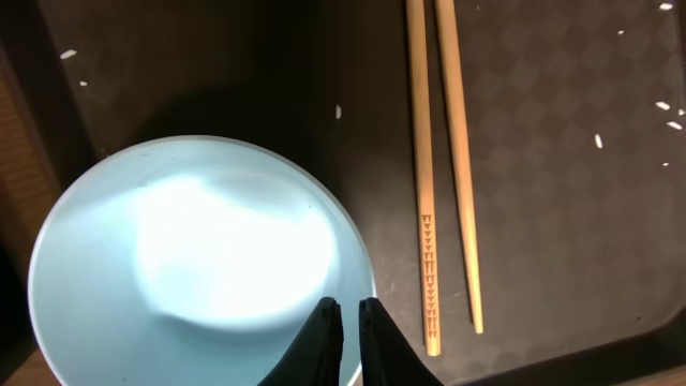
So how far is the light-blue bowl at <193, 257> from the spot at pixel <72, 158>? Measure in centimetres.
7.1cm
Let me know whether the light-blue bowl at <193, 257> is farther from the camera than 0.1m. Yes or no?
yes
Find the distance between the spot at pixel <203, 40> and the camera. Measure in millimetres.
152mm
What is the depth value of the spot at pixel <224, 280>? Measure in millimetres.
162mm
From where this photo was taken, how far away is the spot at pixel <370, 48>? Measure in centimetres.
15.4cm
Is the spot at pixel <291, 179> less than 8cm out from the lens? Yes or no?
no
